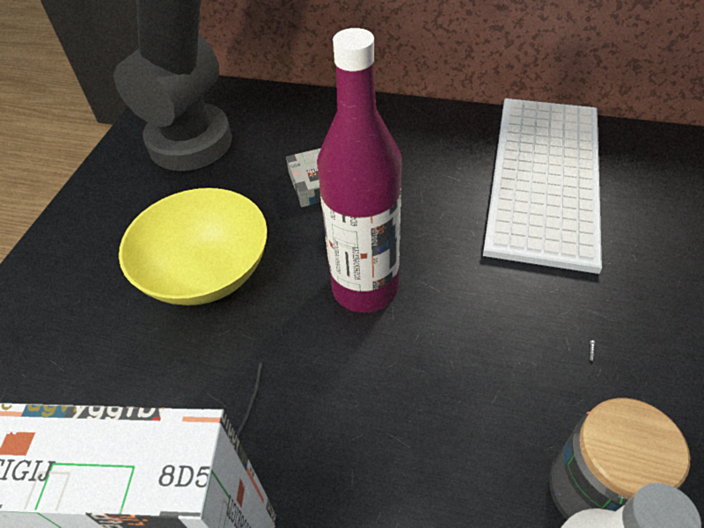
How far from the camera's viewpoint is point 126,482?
1.031 ft

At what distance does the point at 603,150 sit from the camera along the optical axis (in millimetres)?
785

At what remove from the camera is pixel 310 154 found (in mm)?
765

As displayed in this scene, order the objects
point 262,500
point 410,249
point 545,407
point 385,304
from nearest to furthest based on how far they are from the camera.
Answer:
point 262,500 → point 545,407 → point 385,304 → point 410,249

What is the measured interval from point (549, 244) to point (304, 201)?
303mm

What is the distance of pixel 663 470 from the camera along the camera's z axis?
40.6cm

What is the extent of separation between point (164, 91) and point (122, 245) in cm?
19.8

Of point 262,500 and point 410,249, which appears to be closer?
point 262,500

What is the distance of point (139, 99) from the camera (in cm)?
72.7

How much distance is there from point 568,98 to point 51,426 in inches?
33.33

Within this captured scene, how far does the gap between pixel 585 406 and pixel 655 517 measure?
11.52 inches

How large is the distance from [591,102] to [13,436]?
0.880 metres

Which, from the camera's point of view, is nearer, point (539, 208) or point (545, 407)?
point (545, 407)

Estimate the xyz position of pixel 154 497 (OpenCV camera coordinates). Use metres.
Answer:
(-0.106, 0.125, 0.308)

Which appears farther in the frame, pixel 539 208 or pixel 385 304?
pixel 539 208

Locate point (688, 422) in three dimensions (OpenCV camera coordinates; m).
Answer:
(0.315, 0.149, 0.538)

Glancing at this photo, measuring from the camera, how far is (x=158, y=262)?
2.216 ft

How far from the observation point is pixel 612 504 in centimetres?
41.8

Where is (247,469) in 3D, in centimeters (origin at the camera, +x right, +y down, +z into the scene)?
(-7.2, 14.2, 39.9)

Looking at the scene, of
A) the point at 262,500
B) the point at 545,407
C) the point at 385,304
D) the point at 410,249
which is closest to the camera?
the point at 262,500

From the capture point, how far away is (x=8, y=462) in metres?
0.324

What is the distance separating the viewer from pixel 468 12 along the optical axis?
841mm

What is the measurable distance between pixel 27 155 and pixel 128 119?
1244 mm
